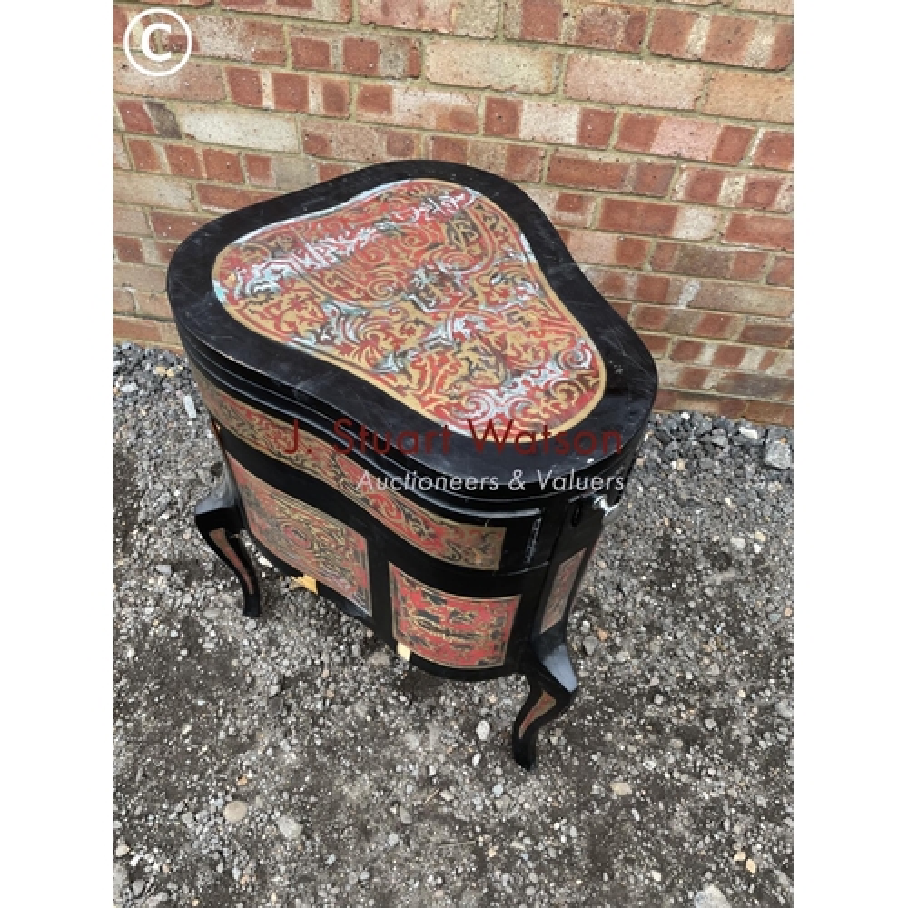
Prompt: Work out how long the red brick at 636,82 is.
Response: 0.22 m.

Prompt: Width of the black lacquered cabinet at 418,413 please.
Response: 0.49 m.

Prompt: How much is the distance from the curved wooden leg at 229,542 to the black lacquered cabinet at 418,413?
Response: 0.49 m.

